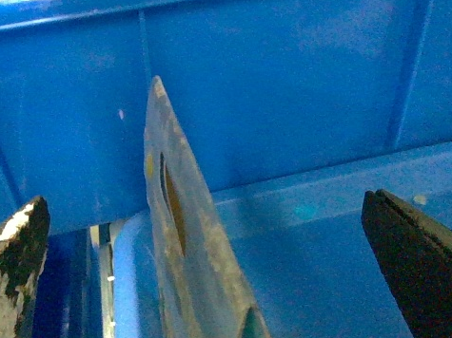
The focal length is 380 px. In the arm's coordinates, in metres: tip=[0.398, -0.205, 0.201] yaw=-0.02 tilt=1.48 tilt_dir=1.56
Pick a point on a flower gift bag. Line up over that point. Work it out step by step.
Flower gift bag: at (180, 209)
Spot straight below the gripper: (208, 207)
Error right in the image: about -0.008 m
Error up in the image: about 0.013 m
Image right, in the arm's axes = (cos(yaw), sin(yaw)) = (cos(-0.02), sin(-0.02)) = (1.000, -0.020)
Image up, in the arm's axes = (-sin(yaw), cos(yaw)) = (0.020, 1.000)
Move = error right * image right + error up * image up = -0.008 * (1.000, -0.020) + 0.013 * (0.020, 1.000) = (-0.008, 0.013) m
Target = tip + move = (0.398, -0.205) + (-0.008, 0.013) = (0.390, -0.192) m
Length of the move = sqrt((-0.008)^2 + 0.013^2) = 0.015 m
Lined up before the move (within 0.02 m)? 0.015 < 0.02, so yes
